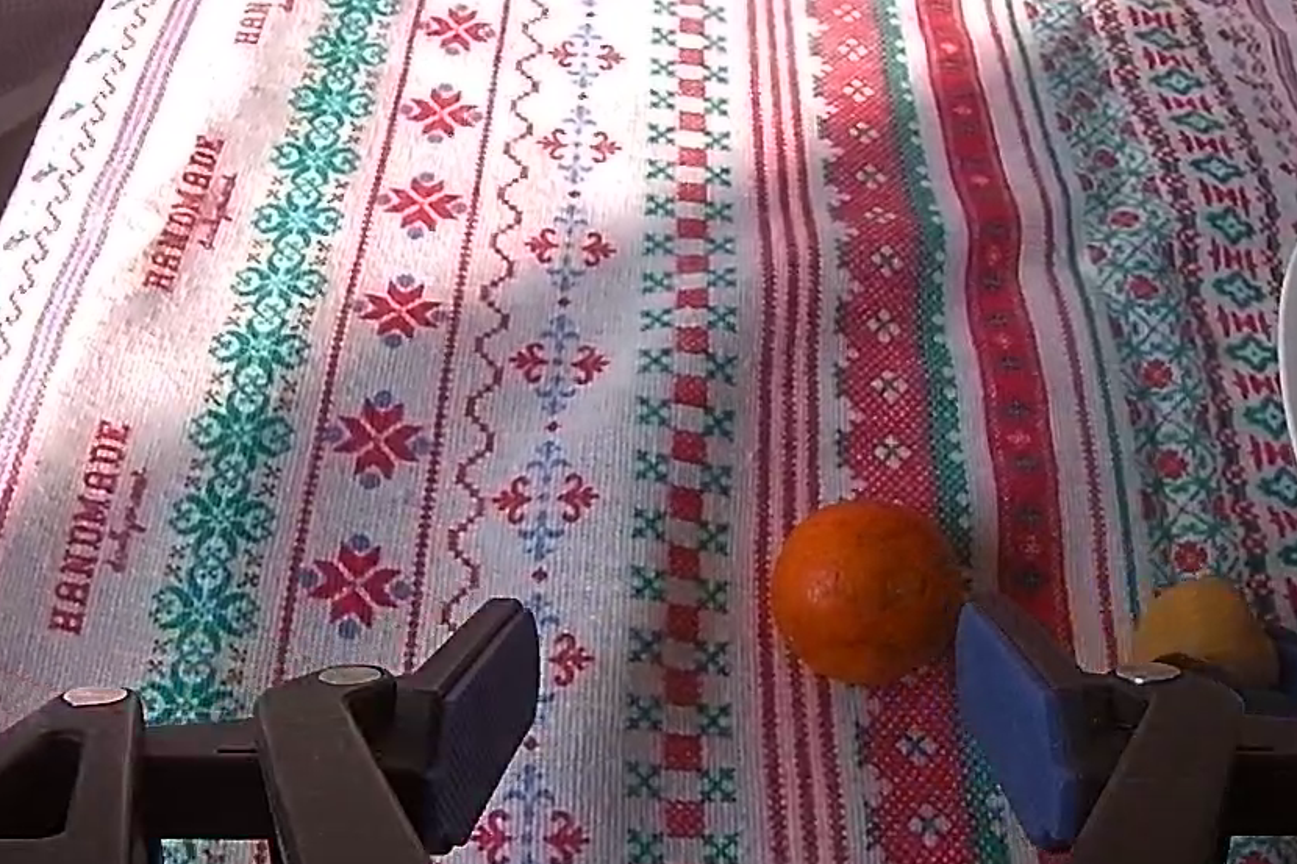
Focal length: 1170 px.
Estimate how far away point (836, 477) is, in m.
0.222
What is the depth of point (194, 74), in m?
0.243
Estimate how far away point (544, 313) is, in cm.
22.8
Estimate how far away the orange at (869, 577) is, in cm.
19.2
